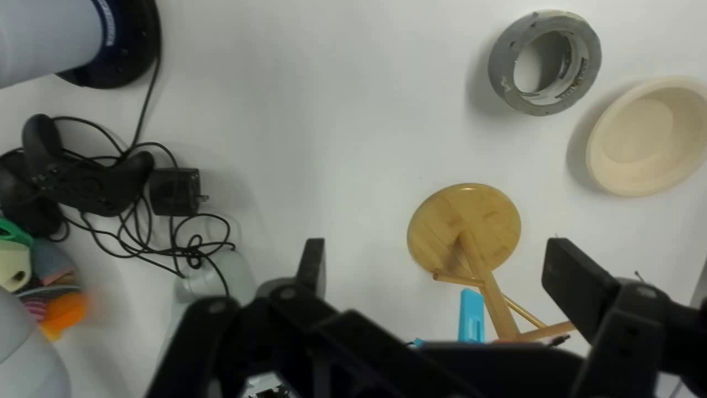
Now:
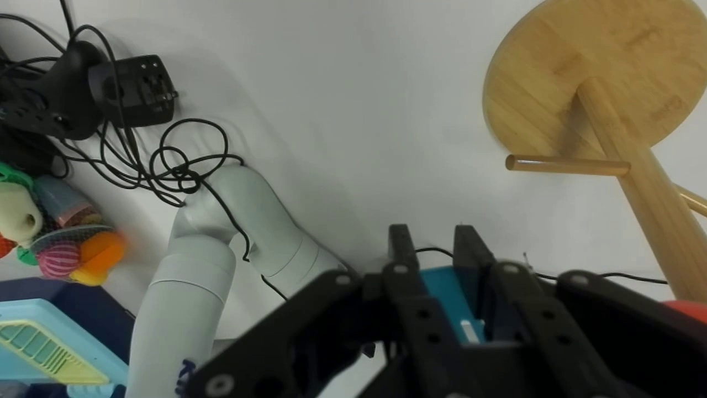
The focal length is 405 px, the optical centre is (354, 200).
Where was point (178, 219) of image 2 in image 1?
[179, 288]
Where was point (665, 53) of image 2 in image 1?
[500, 224]
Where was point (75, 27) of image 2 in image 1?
[141, 140]
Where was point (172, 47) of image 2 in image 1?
[212, 165]
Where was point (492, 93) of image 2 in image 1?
[414, 229]
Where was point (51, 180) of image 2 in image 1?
[45, 242]
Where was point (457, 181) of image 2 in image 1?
[384, 278]
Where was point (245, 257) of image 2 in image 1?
hidden
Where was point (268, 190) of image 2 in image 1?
[248, 271]
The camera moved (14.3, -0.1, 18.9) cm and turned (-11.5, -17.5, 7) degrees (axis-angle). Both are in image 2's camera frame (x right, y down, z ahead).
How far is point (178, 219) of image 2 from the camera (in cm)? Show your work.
Match in image 1: (179, 288)
Lens distortion: small
Without the rotation = (179, 288) rotated by (11.5, 17.5, -7) degrees = (321, 213)
Parallax in x = 321 - 178 = 143 px
Pixels from centre = 321 - 354 = -33 px
Depth = (focal length · move right - pixels from centre · move ahead) / parallax = (405 · 14.3 - (-33) · 18.9) / 143 = (5791.5 - (-623.7)) / 143 = 6415.2 / 143 = 44.9 cm
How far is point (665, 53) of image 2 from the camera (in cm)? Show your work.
Match in image 1: (500, 224)
Lens distortion: small
Without the rotation = (500, 224) rotated by (11.5, 17.5, -7) degrees = (663, 108)
Parallax in y = 108 - 53 = 55 px
Pixels from centre = 108 - 200 = -92 px
Depth = (focal length · move down - pixels from centre · move ahead) / parallax = (405 · (-0.1) - (-92) · 18.9) / 55 = (-40.5 - (-1738.8)) / 55 = 1698.3 / 55 = 30.9 cm
